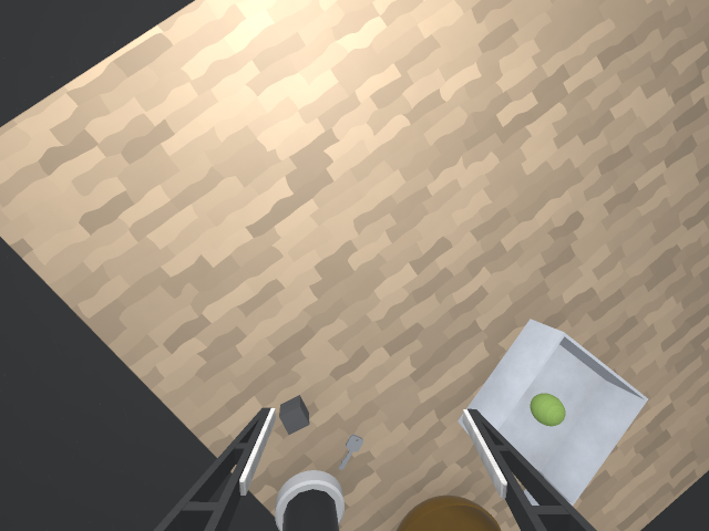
fingertip-to-ball distance (cm)	41
the block seen at x=294, y=415 horizontal side vs hand	left
tool tip to the key (cm)	34
gripper translation to the spot at x=178, y=206 (cm; count left and down and forward as positive)	21, -10, 23
forward gap from fingertips along the gripper's pointing direction to the block seen at x=294, y=415 (cm)	22
the spot at x=572, y=281 side-to-side offset relative to the gripper (cm; positive means left)	-30
tool tip to the spot at x=383, y=360 (cm)	29
